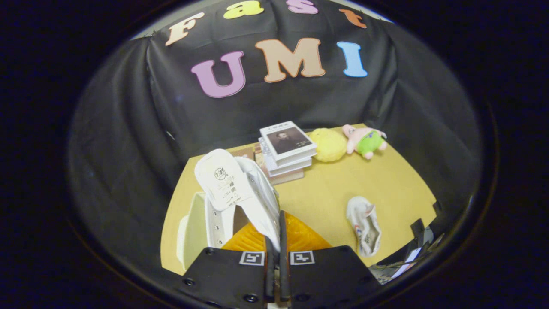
Which is more close to camera, the surface at <251, 140> or the surface at <272, 234>?
The surface at <272, 234> is nearer.
Which is more close to camera, the surface at <361, 125> or the surface at <269, 155>?
The surface at <269, 155> is nearer.
Which is more close to camera, the surface at <329, 215> or the surface at <320, 170>?
The surface at <329, 215> is nearer.
For the log: distance between the surface at <361, 125> and the surface at <272, 234>?
It's about 1017 mm.
the depth at the surface at <273, 130>?
It's about 653 mm away.
Please determine how far apart the surface at <329, 215> and the surface at <320, 170> are.
Straight line: 222 mm.
How far off is the surface at <273, 130> from the surface at <251, 140>?
Best guess: 327 mm.
